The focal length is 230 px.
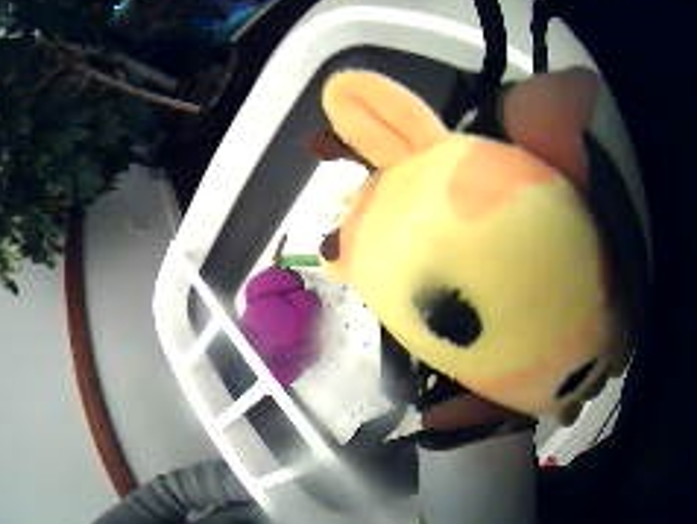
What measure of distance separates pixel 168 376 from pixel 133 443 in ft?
1.168

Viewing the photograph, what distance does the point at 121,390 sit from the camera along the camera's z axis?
51.1 centimetres

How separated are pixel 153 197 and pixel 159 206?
4.15 inches

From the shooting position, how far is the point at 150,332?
2.523 feet

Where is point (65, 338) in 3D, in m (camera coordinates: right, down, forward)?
(-1.066, 0.318, 0.387)

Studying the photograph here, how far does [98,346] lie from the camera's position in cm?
50.8

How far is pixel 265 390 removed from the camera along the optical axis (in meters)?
0.135

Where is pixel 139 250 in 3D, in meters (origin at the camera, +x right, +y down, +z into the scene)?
(-1.195, -0.083, 0.942)

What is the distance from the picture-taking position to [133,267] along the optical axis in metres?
0.855

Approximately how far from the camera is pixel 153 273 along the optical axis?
95.7 cm

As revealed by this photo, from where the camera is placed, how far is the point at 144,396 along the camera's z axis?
0.587 m

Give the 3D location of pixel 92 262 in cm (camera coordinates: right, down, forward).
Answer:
(-124.3, -1.2, 64.3)

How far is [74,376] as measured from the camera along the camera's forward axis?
1.177 feet

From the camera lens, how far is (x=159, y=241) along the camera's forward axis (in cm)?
111.6
